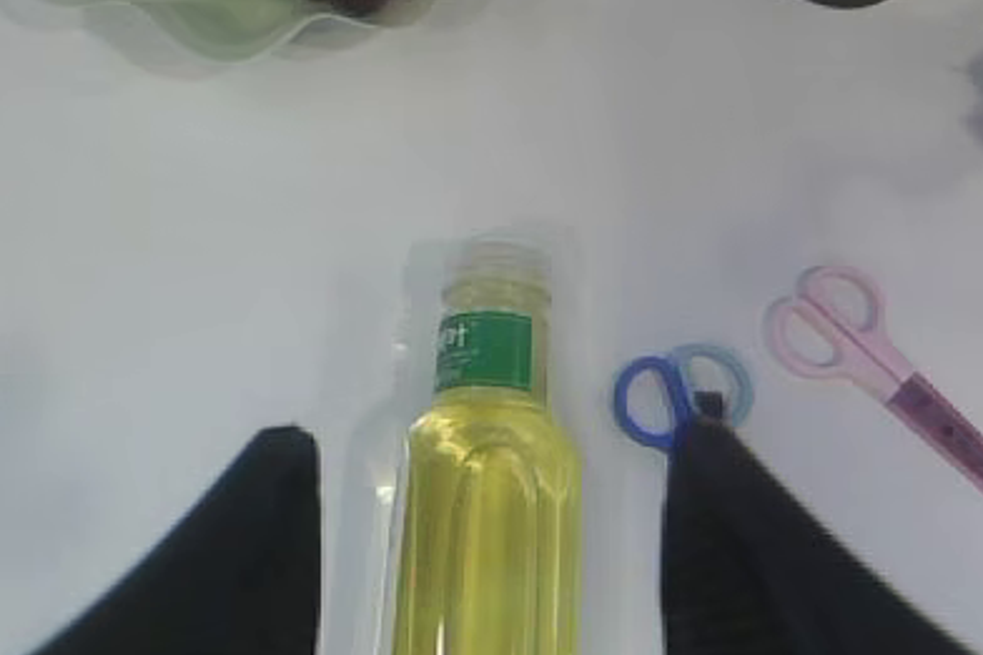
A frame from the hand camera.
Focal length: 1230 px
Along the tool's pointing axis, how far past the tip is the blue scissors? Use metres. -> 0.321 meters
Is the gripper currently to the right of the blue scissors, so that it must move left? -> nope
